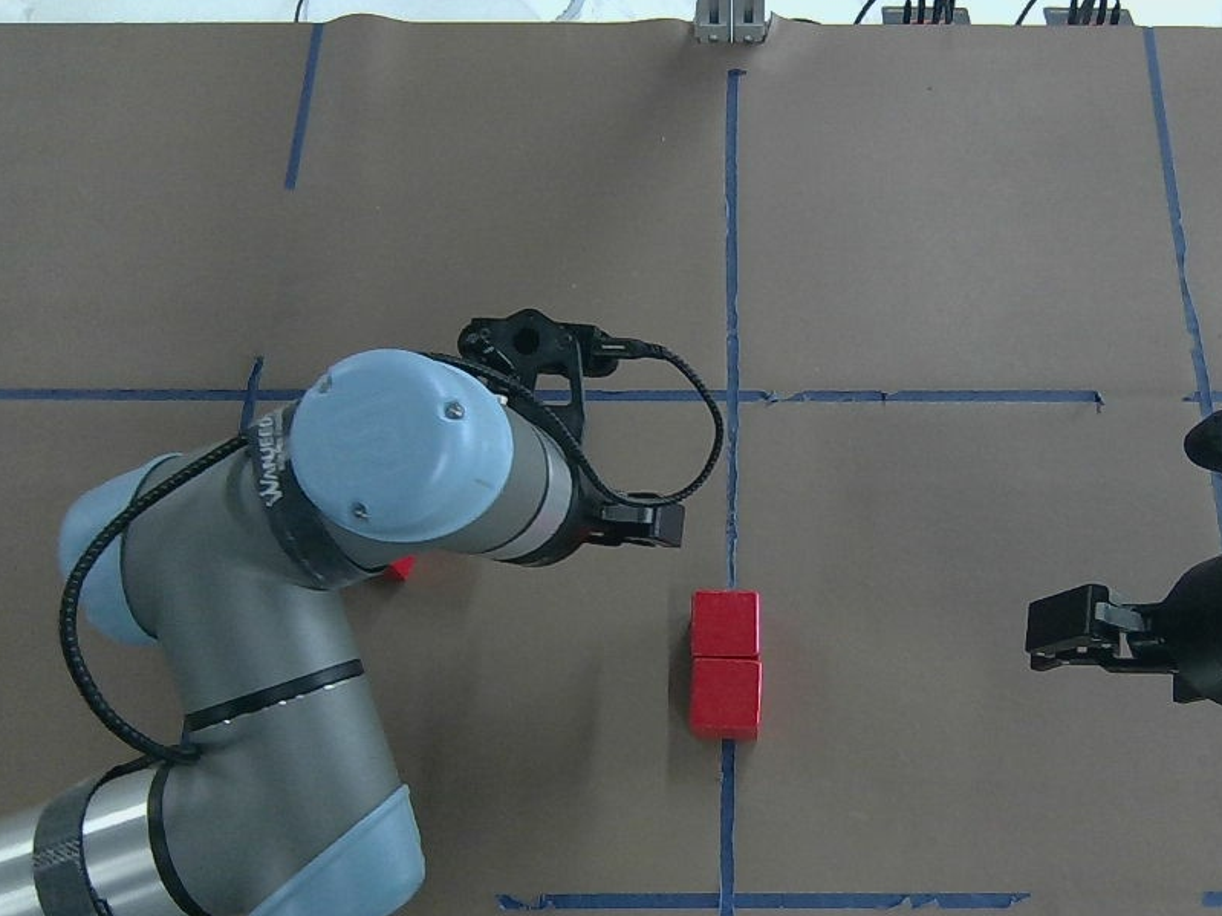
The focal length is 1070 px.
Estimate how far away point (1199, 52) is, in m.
1.031
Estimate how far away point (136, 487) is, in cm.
45.6
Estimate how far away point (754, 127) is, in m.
0.993
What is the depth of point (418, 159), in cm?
98.1
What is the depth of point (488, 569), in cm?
84.6
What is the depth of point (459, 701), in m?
0.804
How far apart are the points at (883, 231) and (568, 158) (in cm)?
29.7
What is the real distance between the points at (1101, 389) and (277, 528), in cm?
67.9
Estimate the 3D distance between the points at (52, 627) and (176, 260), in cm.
33.3
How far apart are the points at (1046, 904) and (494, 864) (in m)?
0.394
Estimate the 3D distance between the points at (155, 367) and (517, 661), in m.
0.410
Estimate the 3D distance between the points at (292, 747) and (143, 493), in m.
0.125
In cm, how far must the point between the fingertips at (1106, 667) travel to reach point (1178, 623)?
13.3
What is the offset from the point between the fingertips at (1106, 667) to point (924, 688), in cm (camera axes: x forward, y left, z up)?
18.4, 7.8, -4.1
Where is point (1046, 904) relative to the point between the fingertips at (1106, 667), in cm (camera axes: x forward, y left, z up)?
12.9, 0.0, -18.5
